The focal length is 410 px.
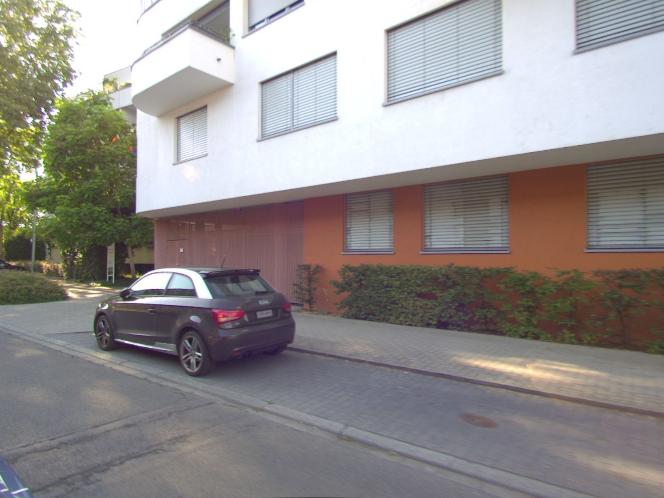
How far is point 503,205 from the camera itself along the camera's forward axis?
8697mm

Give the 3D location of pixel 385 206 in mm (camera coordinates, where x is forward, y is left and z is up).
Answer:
(10378, -1318, 1027)

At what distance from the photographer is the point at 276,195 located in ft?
36.4

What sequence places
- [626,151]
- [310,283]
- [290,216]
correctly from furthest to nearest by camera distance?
[290,216]
[310,283]
[626,151]

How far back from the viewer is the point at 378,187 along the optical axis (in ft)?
33.2

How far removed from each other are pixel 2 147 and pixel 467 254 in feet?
92.2

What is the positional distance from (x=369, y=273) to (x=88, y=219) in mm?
14188

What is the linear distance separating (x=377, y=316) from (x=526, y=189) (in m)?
4.36

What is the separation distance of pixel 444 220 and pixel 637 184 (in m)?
3.46

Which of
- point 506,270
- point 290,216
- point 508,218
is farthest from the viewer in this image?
point 290,216

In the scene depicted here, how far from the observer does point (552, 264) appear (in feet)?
26.1

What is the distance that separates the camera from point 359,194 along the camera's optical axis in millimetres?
10859

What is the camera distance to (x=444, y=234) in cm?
944

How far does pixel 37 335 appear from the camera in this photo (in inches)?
321

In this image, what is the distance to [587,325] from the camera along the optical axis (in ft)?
24.9

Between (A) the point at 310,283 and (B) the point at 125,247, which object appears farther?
(B) the point at 125,247

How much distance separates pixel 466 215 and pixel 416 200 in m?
1.20

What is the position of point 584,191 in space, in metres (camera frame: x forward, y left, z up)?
(7.64, -4.54, 1.00)

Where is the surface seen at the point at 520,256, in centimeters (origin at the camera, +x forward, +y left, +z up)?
(832, -370, -15)

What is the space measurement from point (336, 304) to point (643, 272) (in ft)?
19.8

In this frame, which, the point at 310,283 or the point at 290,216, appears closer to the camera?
the point at 310,283

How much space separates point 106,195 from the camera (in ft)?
64.5

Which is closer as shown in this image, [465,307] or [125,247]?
[465,307]
